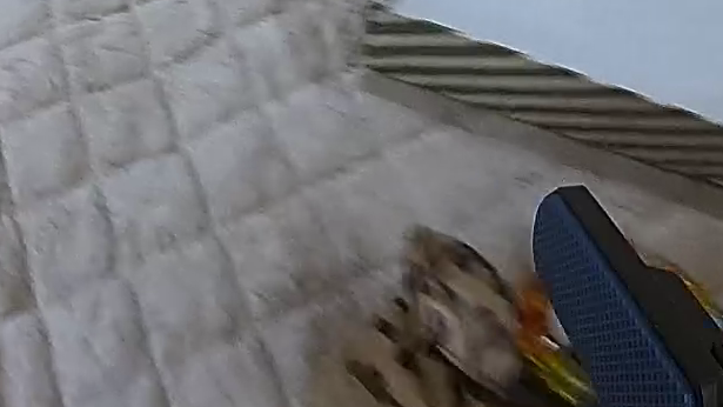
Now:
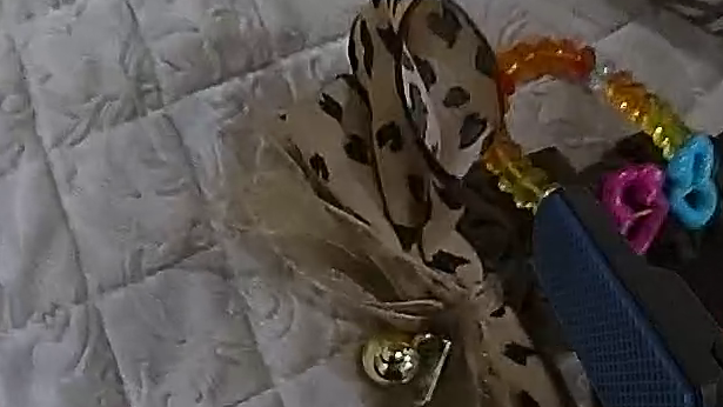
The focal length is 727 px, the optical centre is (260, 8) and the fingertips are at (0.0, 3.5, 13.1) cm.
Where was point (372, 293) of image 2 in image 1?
out of view
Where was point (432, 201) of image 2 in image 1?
[468, 399]
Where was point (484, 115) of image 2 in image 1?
[508, 326]
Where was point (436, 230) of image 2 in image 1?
out of view
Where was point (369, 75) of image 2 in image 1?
[414, 299]
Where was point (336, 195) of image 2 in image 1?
[392, 397]
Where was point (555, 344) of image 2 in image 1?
out of view
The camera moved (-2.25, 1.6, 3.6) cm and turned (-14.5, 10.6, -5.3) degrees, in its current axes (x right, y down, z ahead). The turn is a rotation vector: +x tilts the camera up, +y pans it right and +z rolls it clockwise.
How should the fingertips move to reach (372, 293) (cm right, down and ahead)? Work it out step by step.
Same point in image 1: out of view, so can't triangulate
Estimated depth ≈ 15.2 cm
Right of the camera ≈ 2.5 cm
Down from the camera ≈ 6.4 cm
Offset = (right, down, depth) - fingertips = (2.5, 6.4, 15.2) - (0.0, 3.5, 13.1) = (2.5, 2.9, 2.1) cm
Between the fingers? no
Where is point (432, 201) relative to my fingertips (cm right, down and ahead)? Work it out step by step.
Same point in image 1: (468, 399)
Lens distortion: too large to triangulate
Estimated depth ≈ 14.3 cm
Right of the camera ≈ 3.5 cm
Down from the camera ≈ 4.0 cm
Offset = (right, down, depth) - fingertips = (3.5, 4.0, 14.3) - (0.0, 3.5, 13.1) = (3.5, 0.5, 1.2) cm
Between the fingers? maybe
